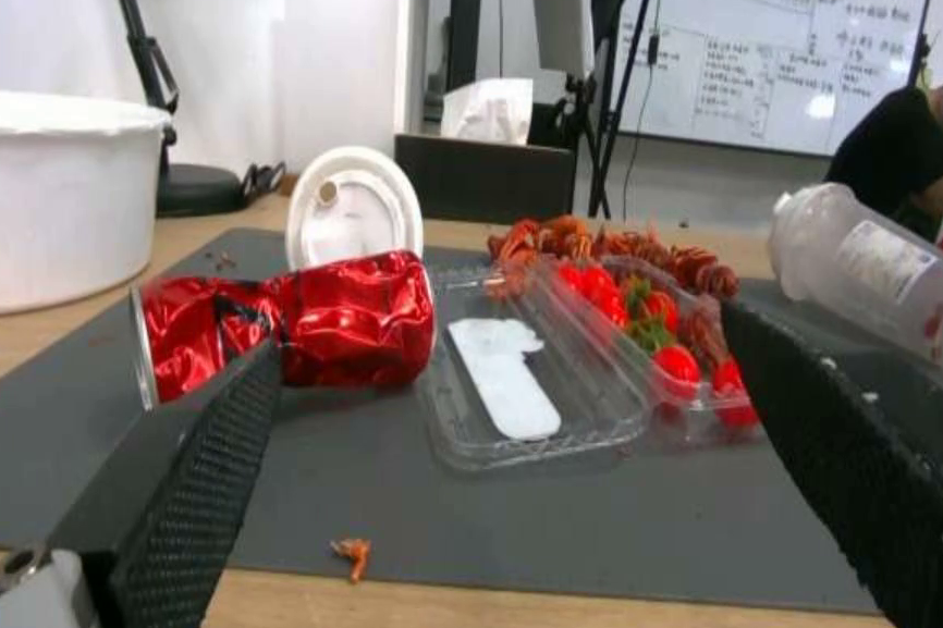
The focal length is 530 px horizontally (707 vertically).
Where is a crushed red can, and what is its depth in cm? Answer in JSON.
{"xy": [351, 322], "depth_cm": 24.9}
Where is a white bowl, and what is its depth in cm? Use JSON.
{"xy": [41, 179], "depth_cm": 31.0}
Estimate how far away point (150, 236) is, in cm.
41.8
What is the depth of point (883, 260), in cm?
40.6
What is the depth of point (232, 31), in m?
0.728
